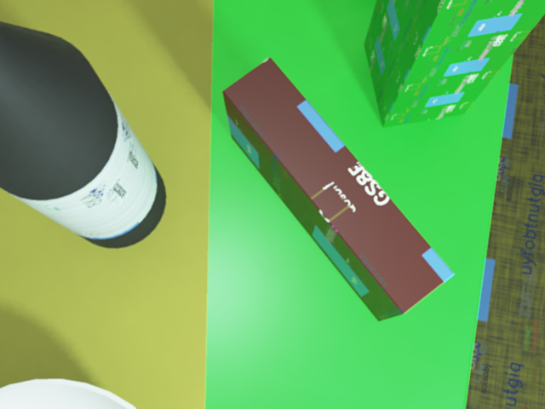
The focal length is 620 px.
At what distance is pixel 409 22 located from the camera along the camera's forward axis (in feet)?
1.209

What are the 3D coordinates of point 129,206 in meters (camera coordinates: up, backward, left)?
(-0.001, -0.384, 0.089)

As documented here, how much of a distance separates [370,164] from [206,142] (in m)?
0.126

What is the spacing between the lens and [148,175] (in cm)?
40.0

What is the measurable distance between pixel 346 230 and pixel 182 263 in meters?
0.142

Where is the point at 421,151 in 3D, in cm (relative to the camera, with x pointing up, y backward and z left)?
(4.0, -47.5, -11.3)

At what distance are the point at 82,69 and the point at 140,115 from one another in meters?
0.203

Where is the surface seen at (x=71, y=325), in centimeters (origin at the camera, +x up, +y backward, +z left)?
(-8.8, -44.4, 14.7)

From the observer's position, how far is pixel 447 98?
0.440 metres

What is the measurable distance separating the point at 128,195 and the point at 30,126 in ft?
0.387

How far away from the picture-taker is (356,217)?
0.372 metres

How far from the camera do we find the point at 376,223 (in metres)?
0.371

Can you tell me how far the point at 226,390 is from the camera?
434mm

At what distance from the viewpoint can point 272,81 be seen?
393 mm

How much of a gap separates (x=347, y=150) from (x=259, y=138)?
0.181 ft

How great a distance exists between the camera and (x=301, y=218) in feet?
1.443

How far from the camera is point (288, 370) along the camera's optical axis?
43.8cm

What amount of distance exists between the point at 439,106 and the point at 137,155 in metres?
0.223
